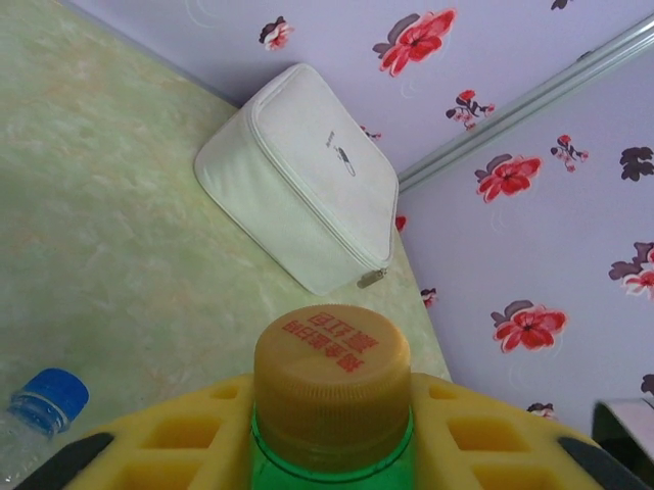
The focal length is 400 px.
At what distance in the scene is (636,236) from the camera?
60.6 cm

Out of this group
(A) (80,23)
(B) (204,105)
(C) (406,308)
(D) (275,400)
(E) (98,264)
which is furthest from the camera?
(C) (406,308)

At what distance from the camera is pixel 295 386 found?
65 mm

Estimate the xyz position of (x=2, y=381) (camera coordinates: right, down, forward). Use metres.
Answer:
(-0.177, 0.075, 0.217)

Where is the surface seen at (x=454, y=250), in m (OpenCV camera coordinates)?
(0.247, 0.012, 0.779)

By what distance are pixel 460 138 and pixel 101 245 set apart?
0.684m

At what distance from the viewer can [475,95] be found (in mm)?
695

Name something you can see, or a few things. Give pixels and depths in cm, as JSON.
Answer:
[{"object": "orange-yellow cap", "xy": [332, 369], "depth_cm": 6.8}]

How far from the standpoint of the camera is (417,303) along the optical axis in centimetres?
69.9

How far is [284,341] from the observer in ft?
0.247

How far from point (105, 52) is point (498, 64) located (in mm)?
564

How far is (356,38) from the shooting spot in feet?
1.756

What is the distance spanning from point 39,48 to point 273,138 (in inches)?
8.15

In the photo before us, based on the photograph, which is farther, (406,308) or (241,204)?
(406,308)

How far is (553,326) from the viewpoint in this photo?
0.650 m

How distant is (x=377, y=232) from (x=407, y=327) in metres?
0.229

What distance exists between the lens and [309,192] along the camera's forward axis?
1.285 ft

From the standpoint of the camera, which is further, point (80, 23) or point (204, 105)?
point (204, 105)
